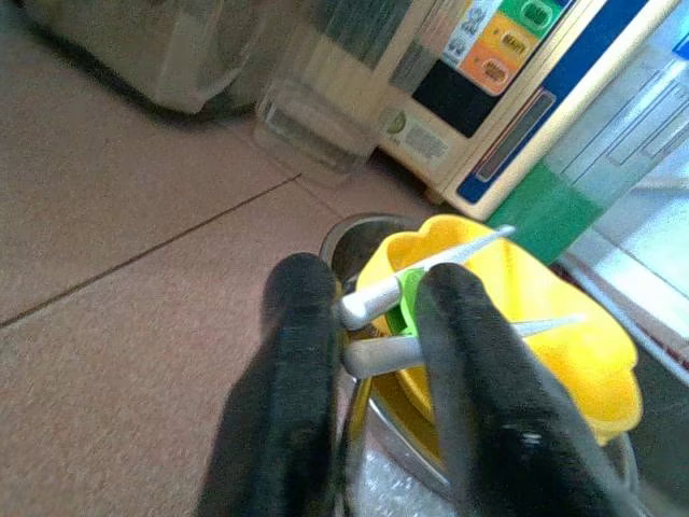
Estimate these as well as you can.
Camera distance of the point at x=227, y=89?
From the lens, the point at x=227, y=89 is about 25.7 cm away.

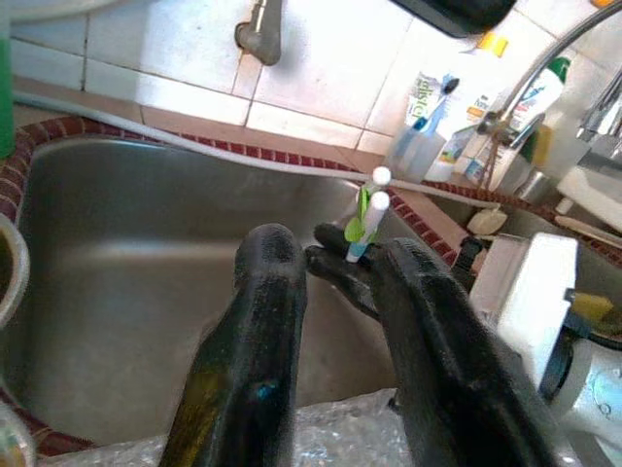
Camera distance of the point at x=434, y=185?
From the lens, the point at x=434, y=185 is about 62.9 cm away.

